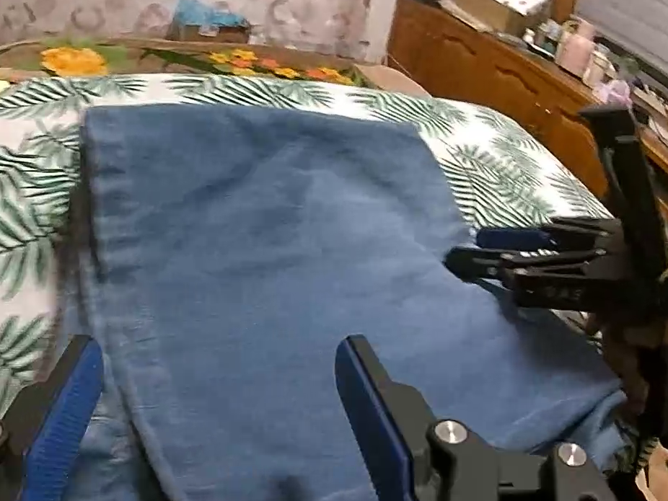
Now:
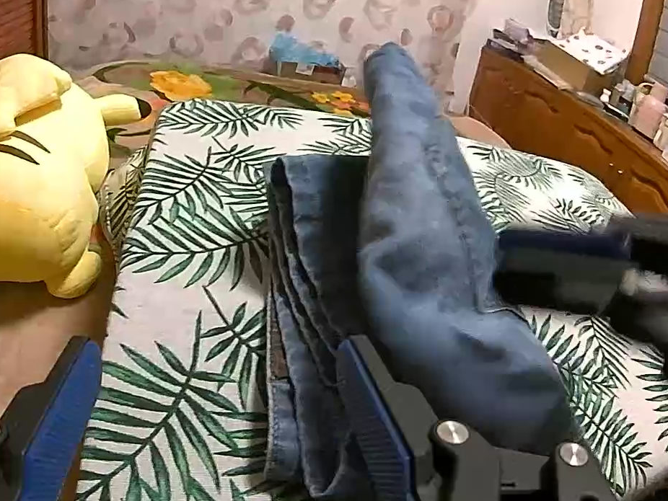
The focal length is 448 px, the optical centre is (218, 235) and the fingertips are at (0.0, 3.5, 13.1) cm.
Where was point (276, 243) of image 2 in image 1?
[77, 236]
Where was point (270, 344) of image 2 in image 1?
[43, 360]
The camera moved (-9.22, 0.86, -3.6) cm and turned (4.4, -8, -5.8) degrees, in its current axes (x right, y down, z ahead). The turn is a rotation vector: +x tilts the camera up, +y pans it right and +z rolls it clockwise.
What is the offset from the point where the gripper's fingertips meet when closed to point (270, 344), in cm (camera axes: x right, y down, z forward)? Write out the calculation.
In image 1: (43, 360)
Lens distortion: too large to triangulate
Depth by eye ≈ 22.1 cm
Right of the camera ≈ 2.7 cm
Down from the camera ≈ 5.5 cm
From the fingertips = (right, down, depth) − fingertips = (2.7, 5.5, 22.1) − (0.0, 3.5, 13.1) = (2.7, 2.0, 9.0) cm
Is that point where the fingertips would close? no
